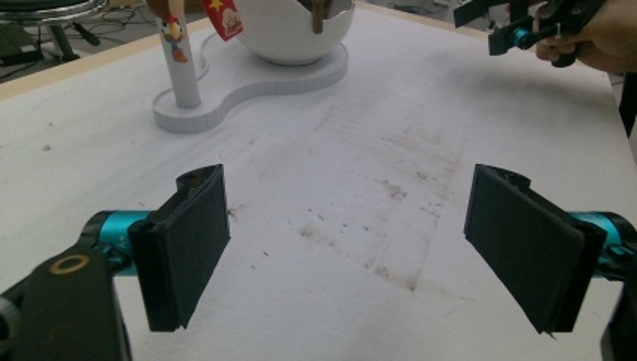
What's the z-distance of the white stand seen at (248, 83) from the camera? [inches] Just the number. 12.2
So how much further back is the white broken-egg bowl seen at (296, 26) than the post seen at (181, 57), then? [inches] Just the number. 1.8
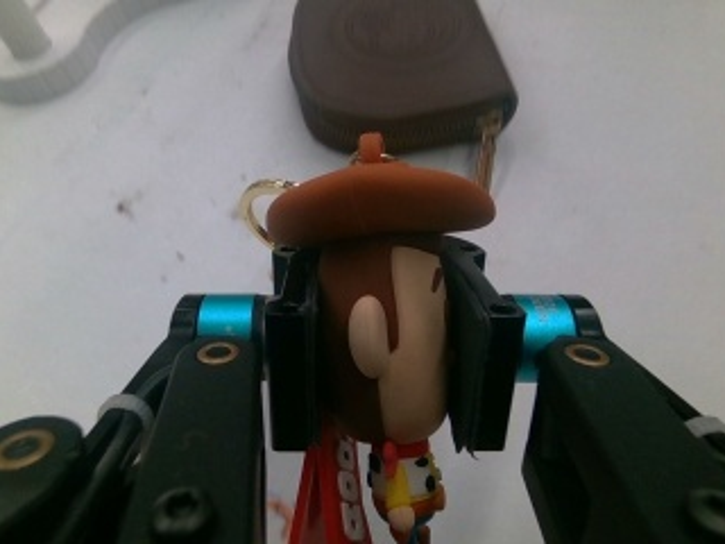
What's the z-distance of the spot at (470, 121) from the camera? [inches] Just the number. 7.7
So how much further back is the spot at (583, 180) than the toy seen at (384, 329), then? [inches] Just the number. 4.5
